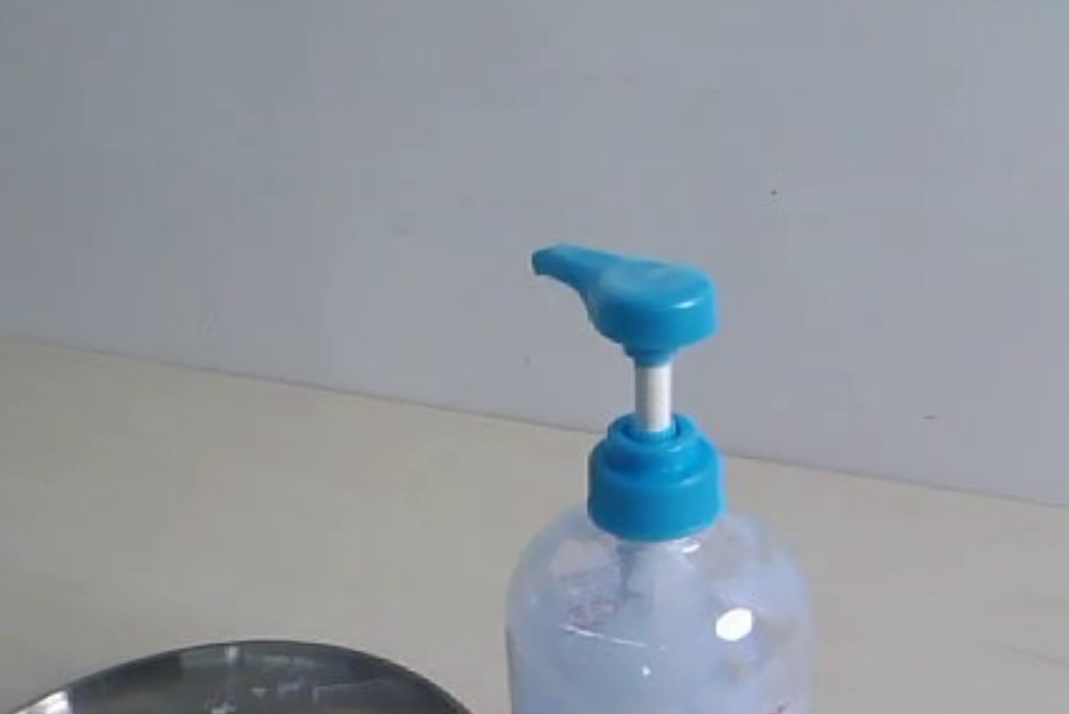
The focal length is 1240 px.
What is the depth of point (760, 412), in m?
0.74
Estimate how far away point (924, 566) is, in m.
0.64
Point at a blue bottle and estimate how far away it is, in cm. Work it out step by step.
Pixel: (656, 606)
Opposite edges: (514, 579), (806, 599)
Size in pixels = sqrt((806 - 514)**2 + (599 - 579)**2) = 293 px
Real size ~ 8.4 cm
Depth = focal length * real size / size in pixels = 1240 * 8.4 / 293 = 35.5 cm
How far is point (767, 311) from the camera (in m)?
0.70
